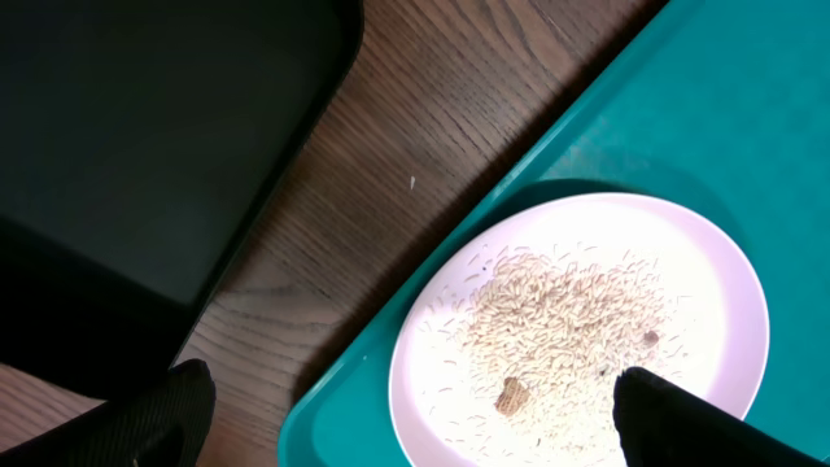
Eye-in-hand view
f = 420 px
**To reach the bowl at [627, 222], which vertical direction in the picture must the black tray at [165, 97] travel?**
down

**In the wrist camera image, does the black tray at [165, 97] need to be moved right or left to be at the bowl at [627, 222]?**
right

**moving the gripper 6 inches forward: do the fingertips end up short of the black tray at [165, 97]? True or false?**
False.

